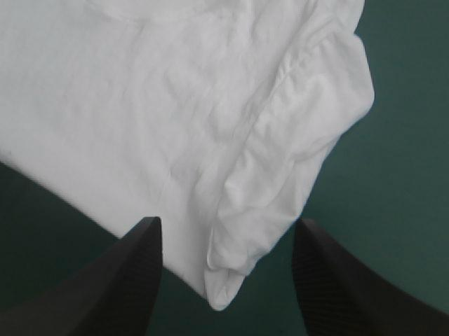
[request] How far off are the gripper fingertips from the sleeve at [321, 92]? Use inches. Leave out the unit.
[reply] 6.6
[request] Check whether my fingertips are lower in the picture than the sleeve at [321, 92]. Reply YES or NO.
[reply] YES
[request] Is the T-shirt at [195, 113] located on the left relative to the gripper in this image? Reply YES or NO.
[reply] YES
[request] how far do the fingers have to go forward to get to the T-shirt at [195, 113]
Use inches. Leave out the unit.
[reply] 6.8
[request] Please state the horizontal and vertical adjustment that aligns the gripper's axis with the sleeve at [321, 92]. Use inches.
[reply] 2.7 right, then 0.9 up
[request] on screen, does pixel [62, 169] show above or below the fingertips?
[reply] above
